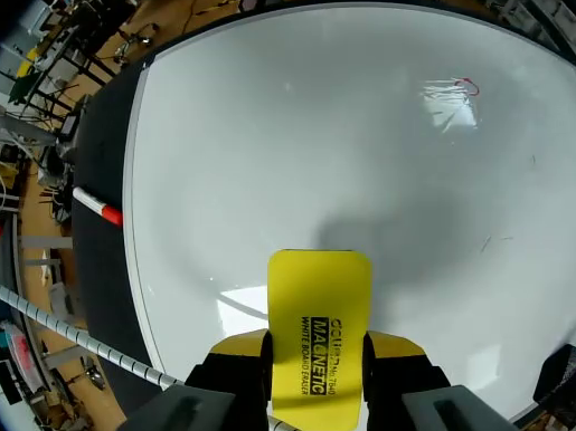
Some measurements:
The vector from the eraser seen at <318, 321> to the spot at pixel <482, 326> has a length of 0.17 m.
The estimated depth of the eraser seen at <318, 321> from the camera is 0.10 m.
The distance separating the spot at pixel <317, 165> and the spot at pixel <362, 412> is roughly 0.22 m.
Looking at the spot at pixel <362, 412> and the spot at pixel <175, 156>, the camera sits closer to the spot at pixel <362, 412>.
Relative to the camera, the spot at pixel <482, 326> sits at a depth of 0.14 m.
